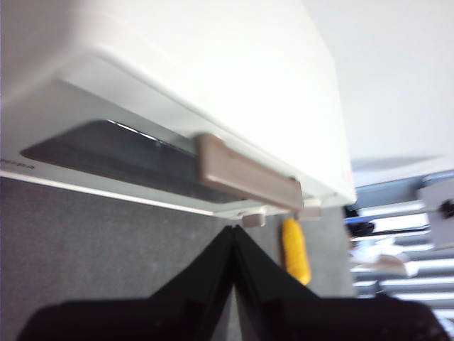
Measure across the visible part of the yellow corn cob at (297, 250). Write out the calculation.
Physical size ≈ 4.1 cm
Opposite edges: (285, 253), (305, 249)
Apparent size = √((305 - 285)² + (253 - 249)²) = 20 px
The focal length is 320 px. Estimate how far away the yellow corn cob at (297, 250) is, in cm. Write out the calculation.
Distance from the camera = focal length · physical size / apparent size = 320 · 4.1 / 20 = 65.6 cm
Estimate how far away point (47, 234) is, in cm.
28.0
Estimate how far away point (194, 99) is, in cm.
15.2
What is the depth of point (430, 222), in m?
1.302
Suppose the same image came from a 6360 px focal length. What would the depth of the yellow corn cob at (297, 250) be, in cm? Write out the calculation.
Distance from the camera = focal length · physical size / apparent size = 6360 · 4.1 / 20 = 1303.8 cm
